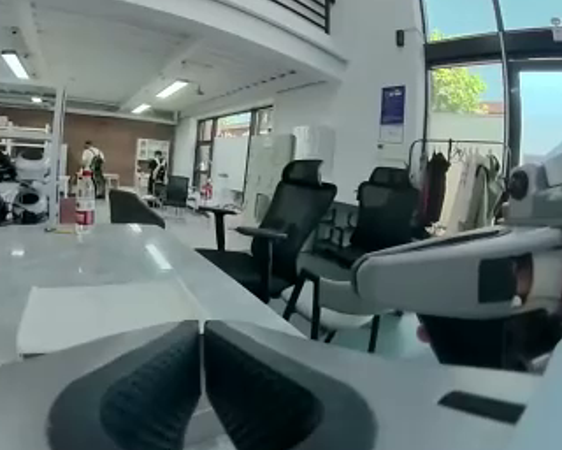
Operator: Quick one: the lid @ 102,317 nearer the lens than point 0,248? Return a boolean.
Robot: True
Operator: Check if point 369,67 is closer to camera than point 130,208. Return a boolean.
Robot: False
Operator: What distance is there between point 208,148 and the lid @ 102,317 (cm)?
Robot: Estimated: 540 centimetres.
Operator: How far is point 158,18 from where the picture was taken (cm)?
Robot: I'd estimate 182 centimetres.
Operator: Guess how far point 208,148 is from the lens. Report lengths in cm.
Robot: 524 centimetres or so.
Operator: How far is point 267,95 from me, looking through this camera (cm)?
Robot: About 443 centimetres from the camera.
